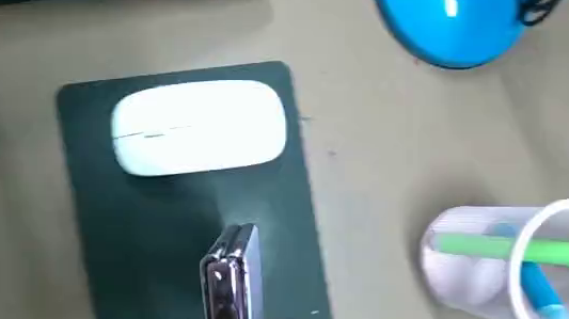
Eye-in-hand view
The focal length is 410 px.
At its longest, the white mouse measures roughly eleven centimetres.
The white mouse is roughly six centimetres across.
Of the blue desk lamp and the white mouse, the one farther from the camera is the blue desk lamp.
